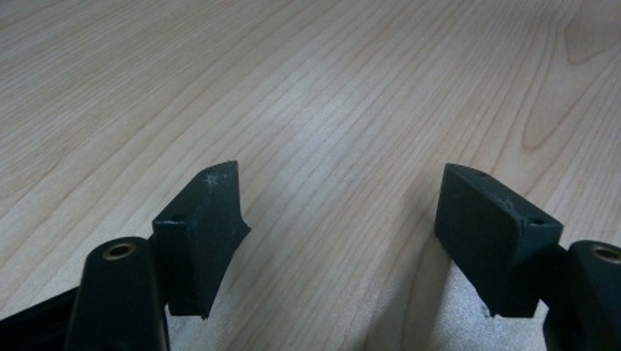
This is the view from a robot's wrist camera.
The distance from the camera to the surface at 114,160 comes out to 121 millimetres.
As the crow flies, the surface at 198,120 to the surface at 547,196 is 135 millimetres.
The surface at 142,325 lies at roughly 47 millimetres from the camera.
The depth of the surface at 198,120 is 129 millimetres.
Seen from the camera, the surface at 128,129 lies at a depth of 127 millimetres.
